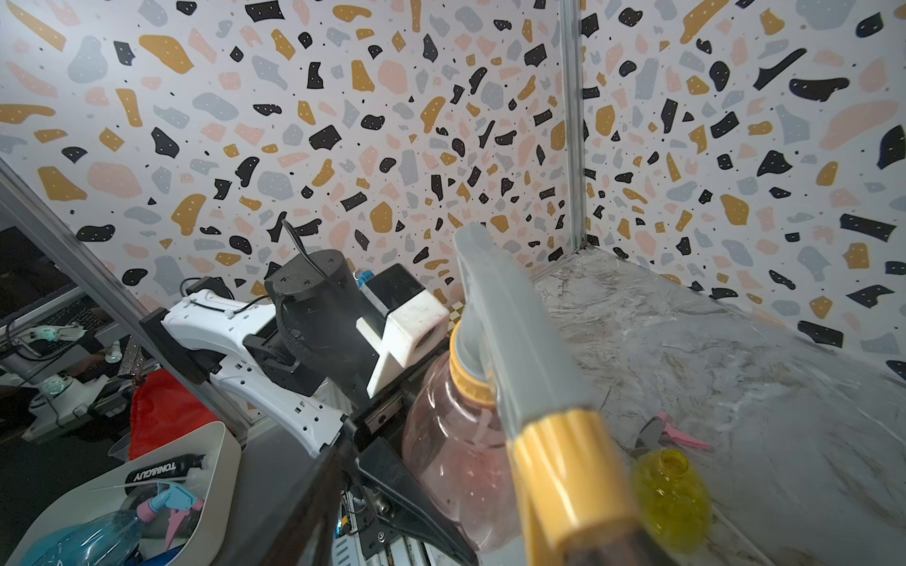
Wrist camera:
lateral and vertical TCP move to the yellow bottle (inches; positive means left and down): -10, 10
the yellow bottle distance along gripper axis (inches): 6
